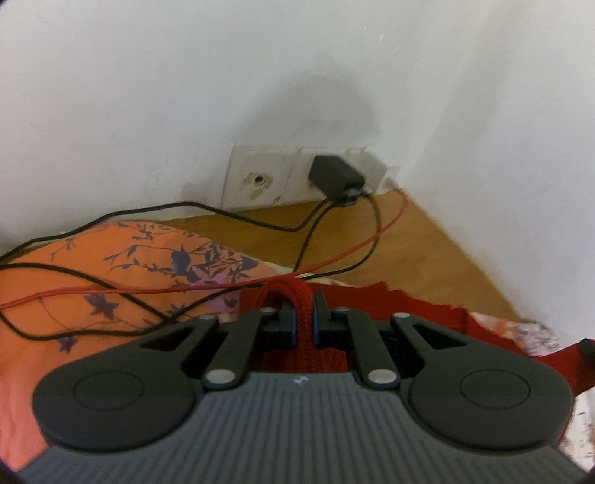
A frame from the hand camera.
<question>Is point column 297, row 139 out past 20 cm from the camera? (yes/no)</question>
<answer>Yes.</answer>
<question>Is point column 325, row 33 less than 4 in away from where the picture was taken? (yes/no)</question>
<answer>No.</answer>
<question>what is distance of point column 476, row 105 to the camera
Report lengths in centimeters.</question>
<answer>It's 42.8 cm away.</answer>
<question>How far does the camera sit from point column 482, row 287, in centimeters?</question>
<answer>About 44.3 cm.</answer>
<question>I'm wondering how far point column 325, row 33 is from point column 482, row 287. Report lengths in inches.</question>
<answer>Straight line: 19.3 in.</answer>
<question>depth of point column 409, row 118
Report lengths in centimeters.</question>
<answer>It's roughly 44.0 cm from the lens.</answer>
